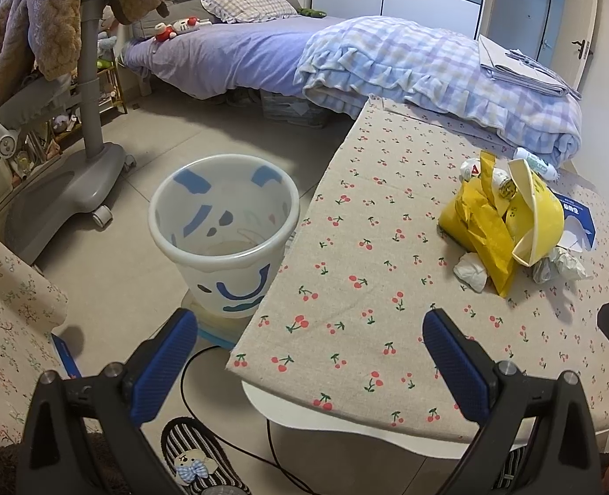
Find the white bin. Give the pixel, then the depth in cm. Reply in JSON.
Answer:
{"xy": [224, 234], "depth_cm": 46.9}

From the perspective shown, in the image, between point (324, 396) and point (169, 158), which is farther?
point (169, 158)

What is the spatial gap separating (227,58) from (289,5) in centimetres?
130.2

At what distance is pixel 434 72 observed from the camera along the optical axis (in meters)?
0.43

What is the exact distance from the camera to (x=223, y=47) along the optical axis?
756 mm

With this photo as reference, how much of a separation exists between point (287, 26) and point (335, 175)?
1066mm

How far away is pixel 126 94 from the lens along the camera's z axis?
1233mm

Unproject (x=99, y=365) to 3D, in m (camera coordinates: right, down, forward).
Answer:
(-0.452, 0.265, 0.428)

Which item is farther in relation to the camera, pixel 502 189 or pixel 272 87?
pixel 272 87

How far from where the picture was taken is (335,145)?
95.3 cm

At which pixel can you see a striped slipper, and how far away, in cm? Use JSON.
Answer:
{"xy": [202, 456], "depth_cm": 30.9}

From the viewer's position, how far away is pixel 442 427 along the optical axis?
0.15 meters

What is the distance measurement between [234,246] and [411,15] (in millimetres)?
2521

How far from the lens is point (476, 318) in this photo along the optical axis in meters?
0.22

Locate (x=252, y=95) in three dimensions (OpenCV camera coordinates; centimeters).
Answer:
(-24.9, -71.1, 110.9)

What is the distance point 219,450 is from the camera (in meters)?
0.35

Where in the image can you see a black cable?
(277, 465)

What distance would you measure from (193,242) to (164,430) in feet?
1.15

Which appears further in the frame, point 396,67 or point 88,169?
point 88,169

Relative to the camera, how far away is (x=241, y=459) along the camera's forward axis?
1.187ft
